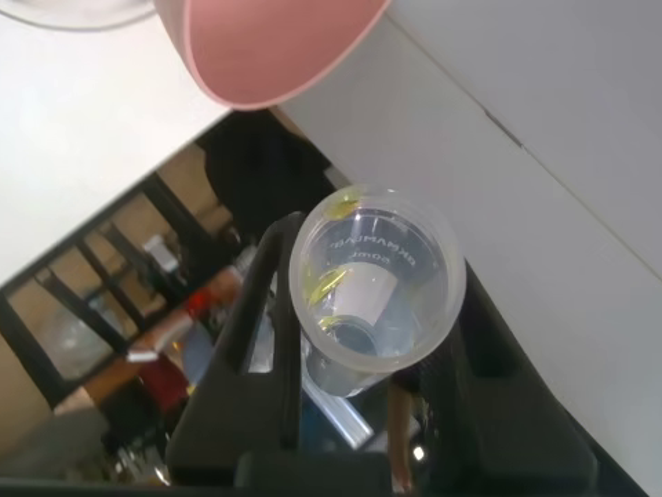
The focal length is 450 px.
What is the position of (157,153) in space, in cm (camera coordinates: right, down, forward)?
(-13.6, -7.4, 34.7)

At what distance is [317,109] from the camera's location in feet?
2.136

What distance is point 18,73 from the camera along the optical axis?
21.5 centimetres

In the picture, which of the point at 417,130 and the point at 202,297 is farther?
the point at 202,297

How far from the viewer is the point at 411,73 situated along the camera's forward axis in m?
0.444

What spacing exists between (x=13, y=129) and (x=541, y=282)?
19.42 inches

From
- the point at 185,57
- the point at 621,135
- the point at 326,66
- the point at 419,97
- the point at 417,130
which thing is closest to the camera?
the point at 185,57

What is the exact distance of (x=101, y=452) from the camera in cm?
346.7

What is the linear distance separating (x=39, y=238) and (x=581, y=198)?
0.432 metres

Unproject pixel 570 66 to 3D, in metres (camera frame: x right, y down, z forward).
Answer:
(0.160, -0.122, 0.304)

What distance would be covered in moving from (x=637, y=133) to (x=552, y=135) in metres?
0.065

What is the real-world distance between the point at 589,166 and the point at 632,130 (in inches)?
2.03

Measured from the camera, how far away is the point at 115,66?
9.99 inches

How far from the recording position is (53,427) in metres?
2.819

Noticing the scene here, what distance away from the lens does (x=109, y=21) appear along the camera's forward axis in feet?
0.750

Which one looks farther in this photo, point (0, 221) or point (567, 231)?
point (567, 231)

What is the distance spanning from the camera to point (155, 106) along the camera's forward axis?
30.6 centimetres

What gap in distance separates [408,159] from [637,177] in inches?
10.47

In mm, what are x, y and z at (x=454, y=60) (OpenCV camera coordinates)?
(105, -160, 385)

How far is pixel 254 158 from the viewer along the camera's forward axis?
3.468 ft

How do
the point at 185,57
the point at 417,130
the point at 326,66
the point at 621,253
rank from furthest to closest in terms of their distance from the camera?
the point at 417,130
the point at 621,253
the point at 326,66
the point at 185,57

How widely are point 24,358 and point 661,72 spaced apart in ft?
2.929
